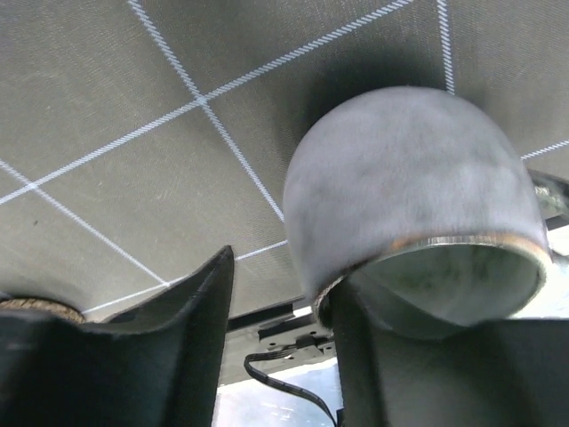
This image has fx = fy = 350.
Which is nearer to the camera, would you say: the spot at pixel 26,238 or the spot at pixel 193,372?
the spot at pixel 193,372

The spot at pixel 216,118 — depth (inches)? A rough figure will do.
roughly 6 inches

Could you estimate how far the spot at pixel 119,162 is from the camera (inches)? A rough figure will do.
roughly 7 inches

How far does the camera sit from the spot at pixel 244,122 (inches)? A rough figure will do.
roughly 7 inches

Range to the spot at pixel 33,56 (inches)? A rough figure will do.
roughly 5 inches

Is the spot at pixel 460,348 less than 3 inches from the camera?
yes

What's the straight distance from the spot at pixel 33,56 over to the spot at pixel 216,118 (inches)? A rough figure will do.
roughly 3 inches

